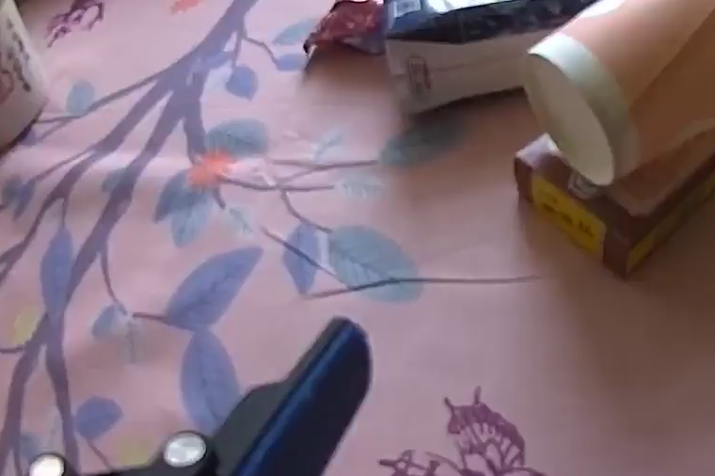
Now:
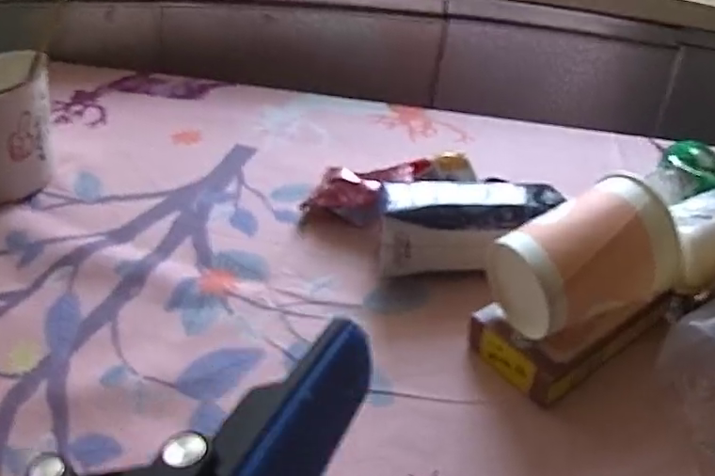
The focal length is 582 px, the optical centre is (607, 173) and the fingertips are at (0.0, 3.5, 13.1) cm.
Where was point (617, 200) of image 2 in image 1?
out of view
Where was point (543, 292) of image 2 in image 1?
[601, 123]
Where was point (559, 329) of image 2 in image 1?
[632, 169]
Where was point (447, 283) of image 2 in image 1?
[486, 109]
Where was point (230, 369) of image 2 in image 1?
[224, 282]
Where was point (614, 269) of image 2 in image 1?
[705, 74]
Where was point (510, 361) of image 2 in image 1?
[571, 216]
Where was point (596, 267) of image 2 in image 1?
[677, 75]
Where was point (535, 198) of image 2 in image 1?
out of view
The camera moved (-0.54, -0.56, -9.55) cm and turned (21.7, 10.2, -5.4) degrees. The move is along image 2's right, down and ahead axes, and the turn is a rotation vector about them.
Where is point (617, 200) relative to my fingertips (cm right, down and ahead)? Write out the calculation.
In image 1: out of view, so can't triangulate
Depth by eye: about 30.1 cm
Right of the camera = (x - centre x) * depth / focal length = (617 - 607) * 30.1 / 582 = 0.5 cm
Down from the camera = (y - centre y) * depth / focal length = (200 - 173) * 30.1 / 582 = 1.4 cm
From the fingertips = (right, down, depth) - fingertips = (0.5, 1.4, 30.1) - (0.0, 3.5, 13.1) = (0.5, -2.1, 17.0) cm
Between the fingers? no
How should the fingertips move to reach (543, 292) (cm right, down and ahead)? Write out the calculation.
In image 1: (601, 123)
Lens distortion: small
Corrected for the turn = (601, 123) rotated by (-21.7, -10.2, 5.4) degrees = (487, 344)
Parallax in x = 487 - 543 = -56 px
Pixels from centre = 487 - 607 = -120 px
Depth = (focal length * move right - pixels from centre * move ahead) / parallax = (582 * (-0.54) - (-120) * (-9.55)) / (-56) = (-314.28 - 1146) / (-56) = -1460.28 / (-56) = 26.1 cm
Right of the camera = (x - centre x) * depth / focal length = (543 - 607) * 26.1 / 582 = -2.9 cm
Down from the camera = (y - centre y) * depth / focal length = (292 - 173) * 26.1 / 582 = 5.3 cm
From the fingertips = (right, down, depth) - fingertips = (-2.9, 5.3, 26.1) - (0.0, 3.5, 13.1) = (-2.9, 1.8, 13.0) cm
Between the fingers? no
